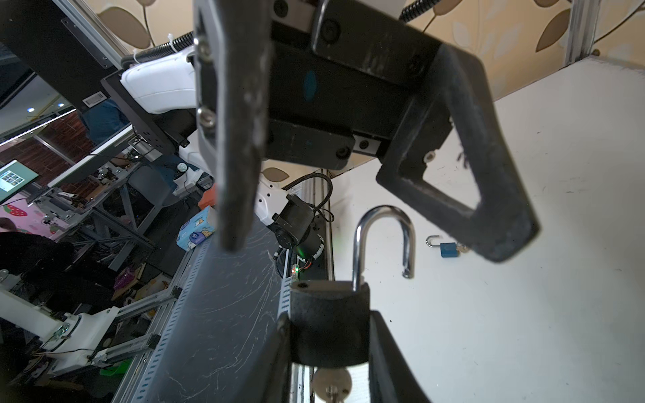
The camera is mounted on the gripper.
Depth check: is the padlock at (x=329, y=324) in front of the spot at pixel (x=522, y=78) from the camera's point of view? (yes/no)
Yes

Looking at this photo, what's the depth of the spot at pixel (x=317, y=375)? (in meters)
0.084 meters

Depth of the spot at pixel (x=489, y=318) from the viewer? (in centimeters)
31.1 centimeters

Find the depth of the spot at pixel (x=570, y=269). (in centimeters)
30.5 centimeters

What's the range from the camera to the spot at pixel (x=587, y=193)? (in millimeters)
355 millimeters

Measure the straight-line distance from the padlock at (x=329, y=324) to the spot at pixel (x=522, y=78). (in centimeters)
84.5 centimeters

